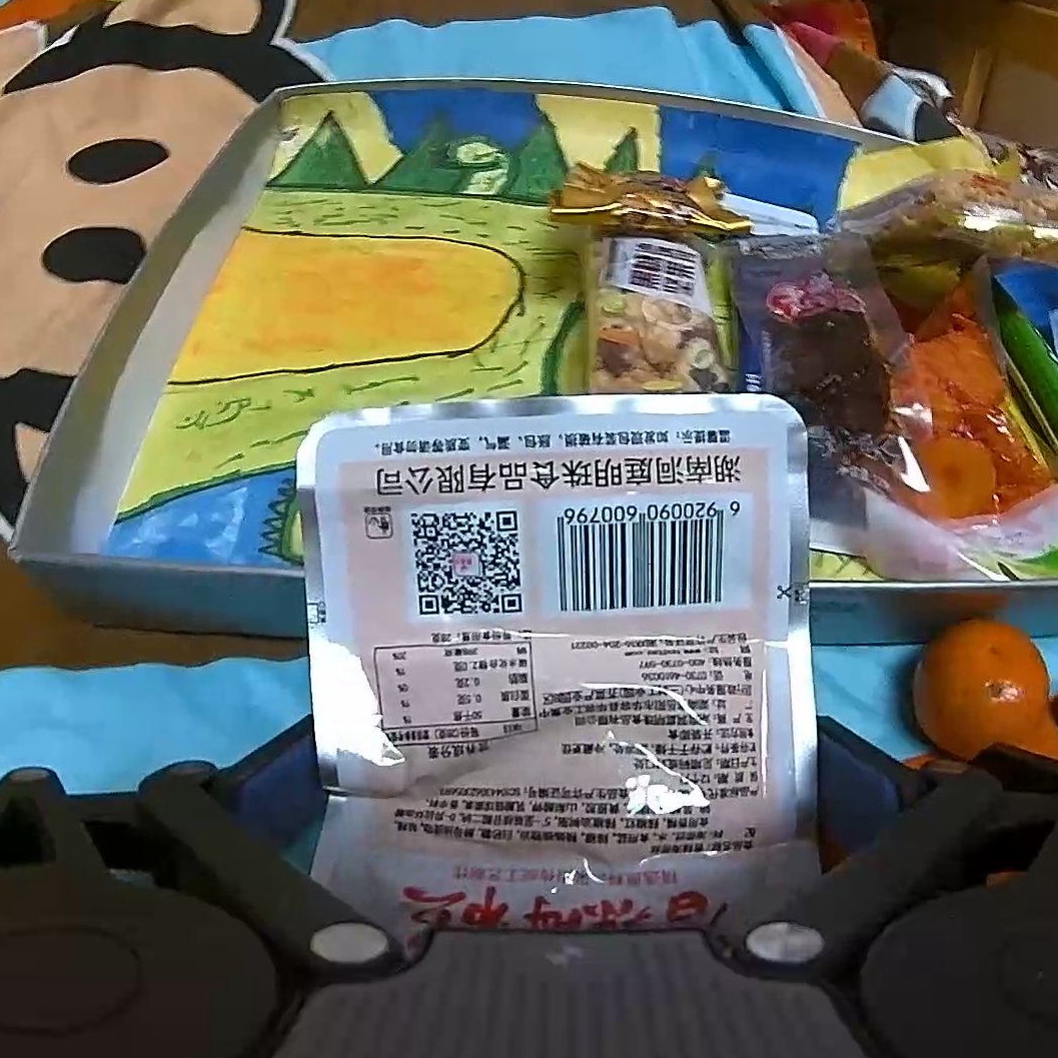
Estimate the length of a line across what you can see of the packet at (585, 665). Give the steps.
Physical size ≈ 9.2 cm
Opposite edges: (312, 678), (808, 656)
Apparent size = sqrt((808 - 312)^2 + (678 - 656)^2) = 496 px
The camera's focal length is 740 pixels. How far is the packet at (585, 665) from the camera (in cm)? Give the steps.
Distance from the camera = focal length * physical size / apparent size = 740 * 9.2 / 496 = 13.7 cm
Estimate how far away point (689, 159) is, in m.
0.296
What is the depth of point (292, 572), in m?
0.145
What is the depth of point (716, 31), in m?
0.326
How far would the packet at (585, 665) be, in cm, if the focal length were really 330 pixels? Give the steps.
Distance from the camera = focal length * physical size / apparent size = 330 * 9.2 / 496 = 6.1 cm
